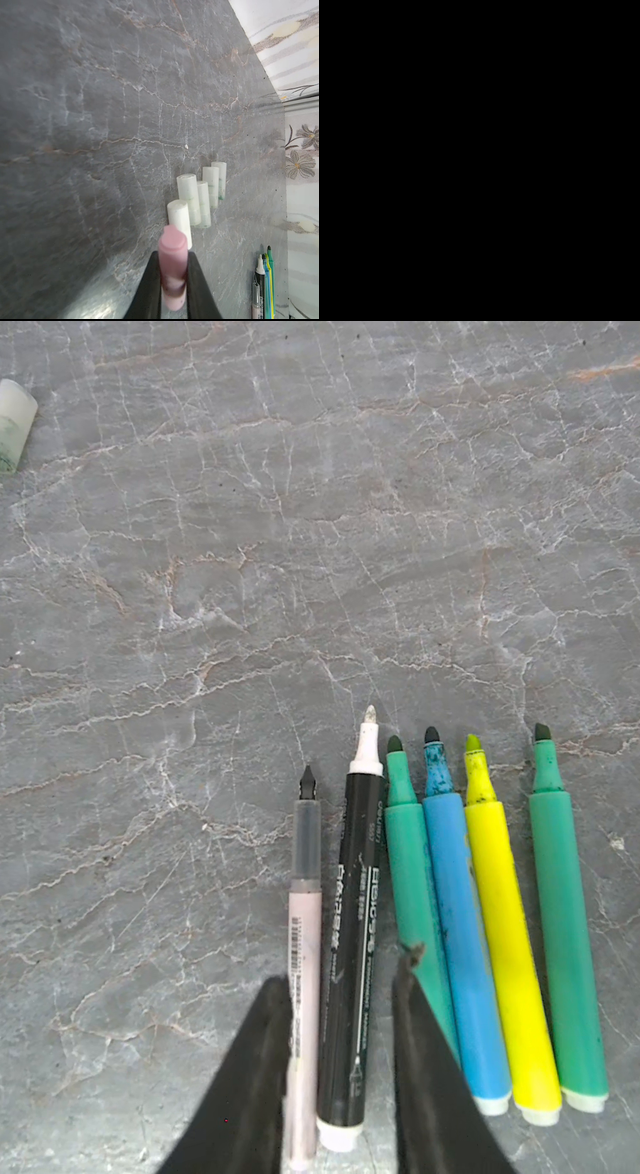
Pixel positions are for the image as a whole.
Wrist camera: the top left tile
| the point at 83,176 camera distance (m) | 0.090 |
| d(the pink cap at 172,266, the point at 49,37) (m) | 0.106 |
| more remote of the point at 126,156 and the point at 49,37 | point at 126,156 |
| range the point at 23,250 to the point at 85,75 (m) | 0.075 |
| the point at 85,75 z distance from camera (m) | 0.091 |
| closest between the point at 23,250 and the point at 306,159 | point at 23,250 |
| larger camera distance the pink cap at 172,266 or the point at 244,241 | point at 244,241 |
